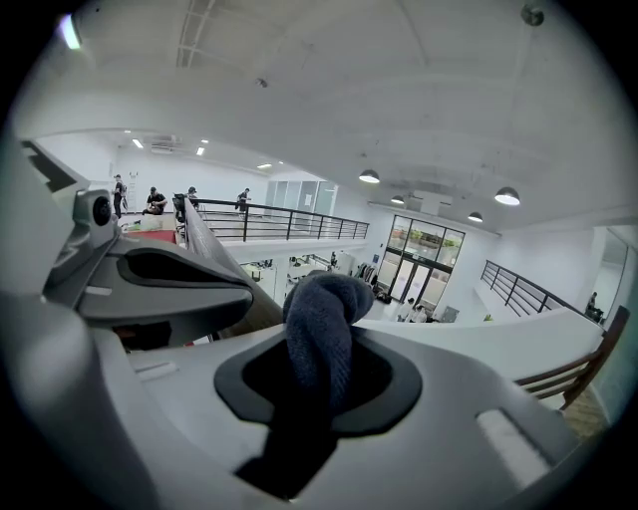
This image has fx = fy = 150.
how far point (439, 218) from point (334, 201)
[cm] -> Point (334, 201) lies at a distance from point (439, 218) of about 455.9cm.
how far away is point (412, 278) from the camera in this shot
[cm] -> The distance from the camera to point (412, 278) is 665.3cm.
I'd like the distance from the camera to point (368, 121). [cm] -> Measured from the camera, point (368, 121) is 256.9cm away.
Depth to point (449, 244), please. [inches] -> Along the camera's viewing axis, point (449, 244) is 218.2in out.
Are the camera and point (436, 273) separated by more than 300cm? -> yes
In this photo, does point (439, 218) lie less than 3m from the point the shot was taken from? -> no
